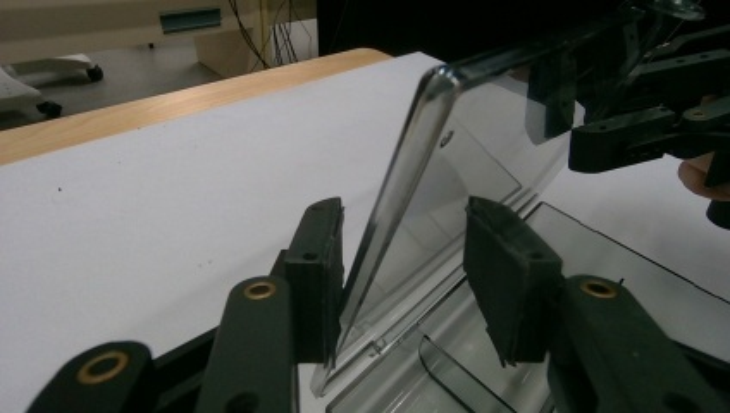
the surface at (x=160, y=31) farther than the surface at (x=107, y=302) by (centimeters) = 102
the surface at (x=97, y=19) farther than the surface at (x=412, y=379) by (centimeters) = 91
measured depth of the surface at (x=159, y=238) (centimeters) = 24
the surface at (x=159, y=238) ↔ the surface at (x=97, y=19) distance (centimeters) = 122
